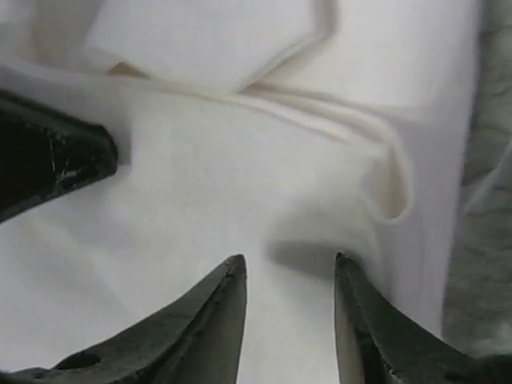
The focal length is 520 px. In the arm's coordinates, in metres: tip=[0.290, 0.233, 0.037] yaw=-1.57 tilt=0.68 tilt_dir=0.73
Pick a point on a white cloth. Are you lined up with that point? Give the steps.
White cloth: pixel (336, 1)
Going straight down, the gripper lands at: (305, 254)
Offset right in the image ≈ 0.008 m
Offset up in the image ≈ 0.072 m
Image right, in the arm's axes = (cos(yaw), sin(yaw)) = (cos(-1.57), sin(-1.57)) = (0.001, -1.000)
Image up, in the arm's axes = (-sin(yaw), cos(yaw)) = (1.000, 0.001)
Move = offset right × image right + offset up × image up = 0.008 × (0.001, -1.000) + 0.072 × (1.000, 0.001) = (0.072, -0.008) m
Target = tip + move = (0.290, 0.233) + (0.072, -0.008) = (0.362, 0.225) m
Length of the move = √(0.072² + (-0.008)²) = 0.072 m
Lined up (within 0.02 m)? 0.072 ≥ 0.02, so no
